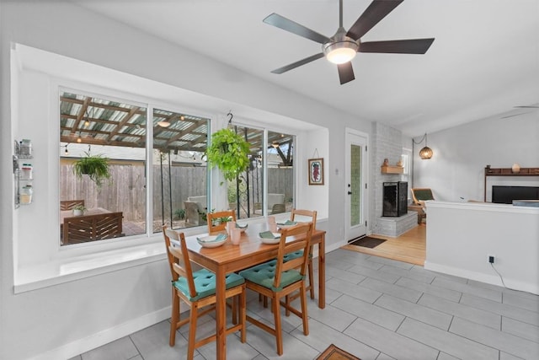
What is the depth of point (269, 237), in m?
2.188
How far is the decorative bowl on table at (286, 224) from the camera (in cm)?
272.5
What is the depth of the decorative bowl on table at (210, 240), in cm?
208.2
